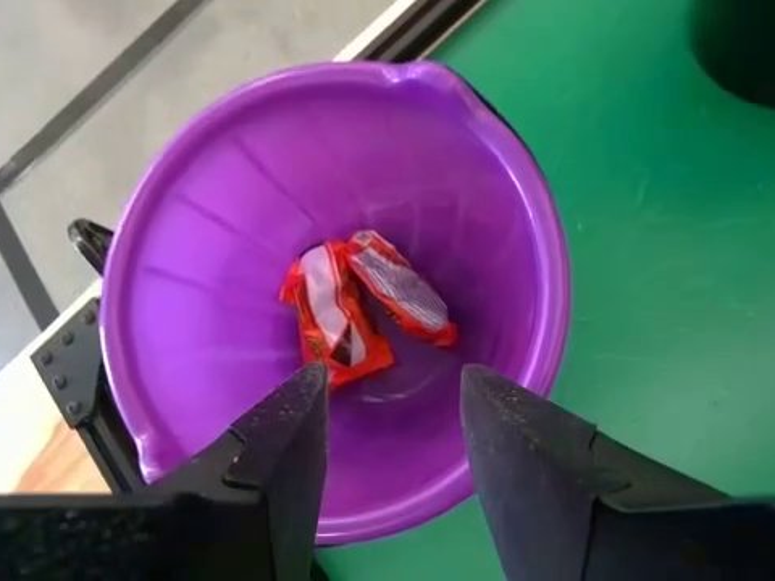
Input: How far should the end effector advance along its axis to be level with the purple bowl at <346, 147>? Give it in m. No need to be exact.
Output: 0.14
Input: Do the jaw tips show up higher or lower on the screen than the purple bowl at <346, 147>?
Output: lower
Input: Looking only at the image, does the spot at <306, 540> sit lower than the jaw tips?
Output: yes
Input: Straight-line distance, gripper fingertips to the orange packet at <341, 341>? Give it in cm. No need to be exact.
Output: 17
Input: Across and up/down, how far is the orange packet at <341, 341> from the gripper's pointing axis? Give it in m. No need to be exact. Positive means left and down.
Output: 0.01, 0.06
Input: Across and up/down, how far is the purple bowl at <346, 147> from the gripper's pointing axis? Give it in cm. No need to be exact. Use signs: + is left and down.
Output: 1, -4
